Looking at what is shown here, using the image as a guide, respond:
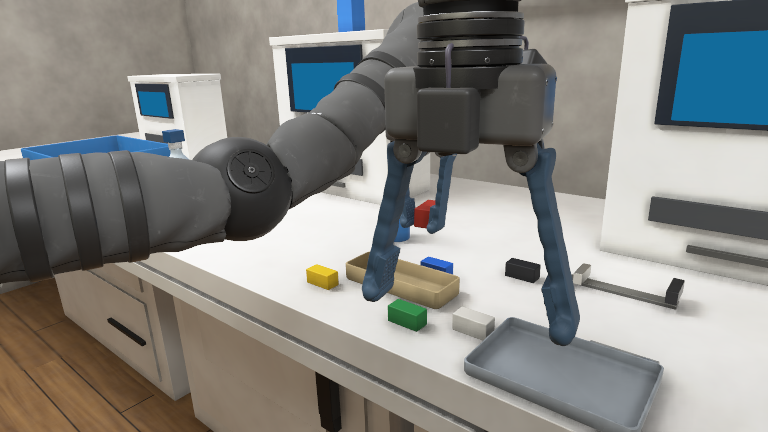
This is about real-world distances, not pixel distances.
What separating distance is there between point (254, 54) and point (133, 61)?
87.4cm

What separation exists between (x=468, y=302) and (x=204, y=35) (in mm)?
3313

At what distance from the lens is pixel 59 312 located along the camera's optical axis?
2.722 m

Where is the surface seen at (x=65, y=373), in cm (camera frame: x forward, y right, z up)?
(218.1, -142.7, -70.6)

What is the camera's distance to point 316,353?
0.850 m

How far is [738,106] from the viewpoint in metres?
0.835

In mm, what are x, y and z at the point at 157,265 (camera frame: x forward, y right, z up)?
(1179, -549, -120)

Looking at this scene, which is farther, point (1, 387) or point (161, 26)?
point (161, 26)

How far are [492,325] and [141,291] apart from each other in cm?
157.6

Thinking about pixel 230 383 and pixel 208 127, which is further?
pixel 208 127

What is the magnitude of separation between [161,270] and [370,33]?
0.803 m

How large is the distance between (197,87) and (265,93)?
119.1 cm

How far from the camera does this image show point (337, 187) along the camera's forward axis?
1.538 meters

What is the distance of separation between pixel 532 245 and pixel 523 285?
211mm

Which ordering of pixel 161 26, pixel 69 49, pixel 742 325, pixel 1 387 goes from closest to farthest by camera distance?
pixel 742 325
pixel 1 387
pixel 69 49
pixel 161 26

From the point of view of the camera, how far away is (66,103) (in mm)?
3060

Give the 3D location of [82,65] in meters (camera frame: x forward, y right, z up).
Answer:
(3.092, -1.915, 0.956)

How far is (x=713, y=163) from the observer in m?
0.891

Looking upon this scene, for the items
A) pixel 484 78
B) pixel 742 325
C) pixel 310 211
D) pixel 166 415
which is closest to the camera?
pixel 484 78

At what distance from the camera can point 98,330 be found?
2.343 meters

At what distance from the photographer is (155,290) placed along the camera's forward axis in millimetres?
1830

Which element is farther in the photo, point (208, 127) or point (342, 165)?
point (208, 127)

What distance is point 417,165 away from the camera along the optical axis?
1.502 m
